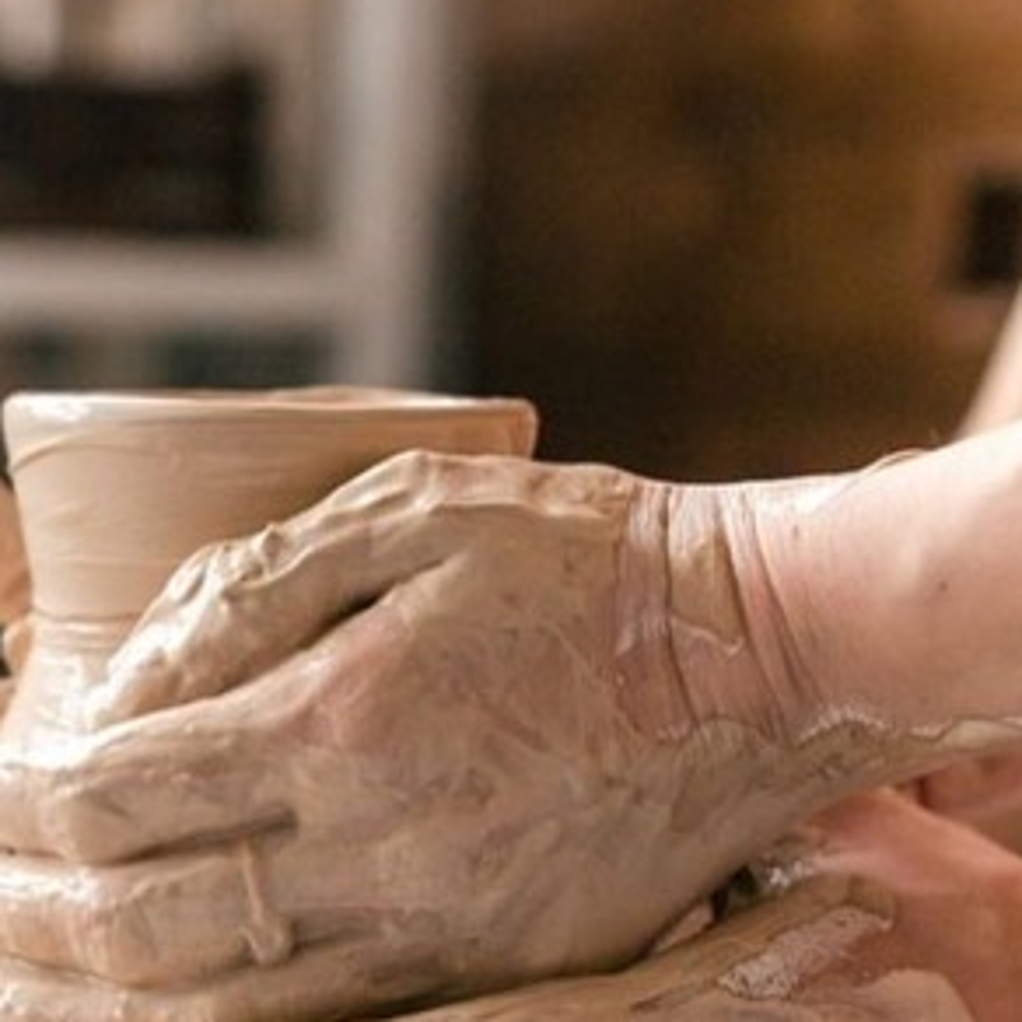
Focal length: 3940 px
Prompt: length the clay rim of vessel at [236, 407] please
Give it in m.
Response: Around 0.081 meters.

